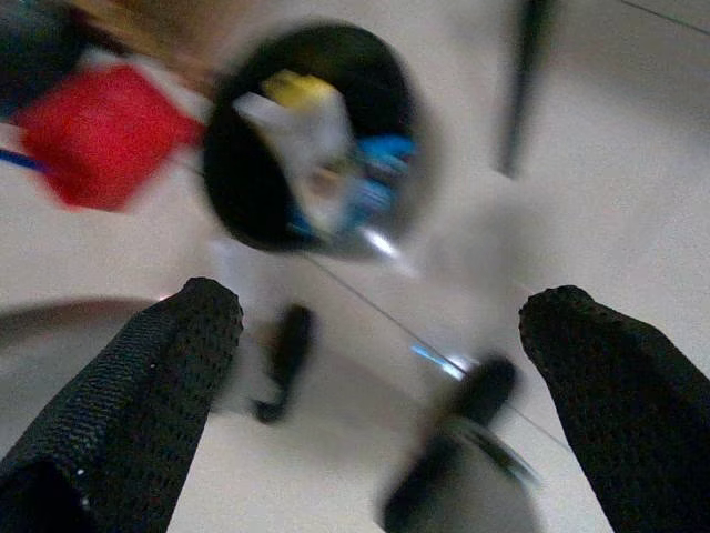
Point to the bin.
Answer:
(256, 189)

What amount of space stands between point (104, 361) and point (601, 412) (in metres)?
0.082

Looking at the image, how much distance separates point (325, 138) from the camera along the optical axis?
56.0 cm

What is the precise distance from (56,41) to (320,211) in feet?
2.283

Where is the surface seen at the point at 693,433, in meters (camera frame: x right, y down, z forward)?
(0.044, 0.022, 0.057)

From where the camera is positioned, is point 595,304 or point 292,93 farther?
point 292,93

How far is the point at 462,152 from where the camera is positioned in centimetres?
61.3

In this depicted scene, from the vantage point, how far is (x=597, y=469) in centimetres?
7.8

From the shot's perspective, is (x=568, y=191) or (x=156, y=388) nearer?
(x=156, y=388)

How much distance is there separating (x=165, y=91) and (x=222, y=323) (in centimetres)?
87.3

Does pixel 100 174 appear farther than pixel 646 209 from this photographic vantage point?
Yes

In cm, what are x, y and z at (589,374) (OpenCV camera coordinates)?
(4.4, 2.1, 8.1)

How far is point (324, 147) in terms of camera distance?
56.4 centimetres

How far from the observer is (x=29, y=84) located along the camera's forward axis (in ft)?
2.845

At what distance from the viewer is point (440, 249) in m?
0.619

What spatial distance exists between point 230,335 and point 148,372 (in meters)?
0.029

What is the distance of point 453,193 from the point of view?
61.5 centimetres

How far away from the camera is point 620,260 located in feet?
1.846
